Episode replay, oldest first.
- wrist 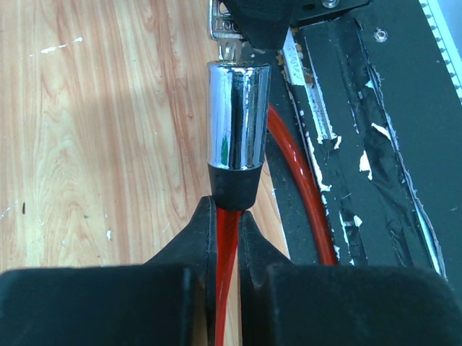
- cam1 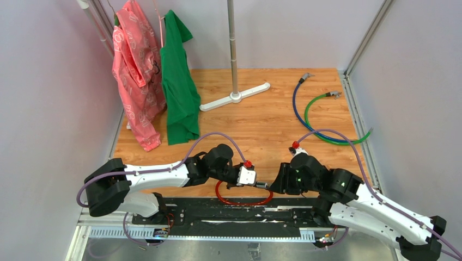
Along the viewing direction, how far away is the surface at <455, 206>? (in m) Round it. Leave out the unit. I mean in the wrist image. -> 0.21
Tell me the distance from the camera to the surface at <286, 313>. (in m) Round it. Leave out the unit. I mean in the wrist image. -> 0.03
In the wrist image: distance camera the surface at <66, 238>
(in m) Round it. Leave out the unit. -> 0.26
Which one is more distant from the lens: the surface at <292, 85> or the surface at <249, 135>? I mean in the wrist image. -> surface at <292, 85>
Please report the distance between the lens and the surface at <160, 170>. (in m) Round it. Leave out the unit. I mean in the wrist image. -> 0.26
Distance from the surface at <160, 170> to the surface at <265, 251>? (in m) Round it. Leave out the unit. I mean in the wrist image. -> 0.18
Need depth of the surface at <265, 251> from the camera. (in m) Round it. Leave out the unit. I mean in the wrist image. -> 0.09
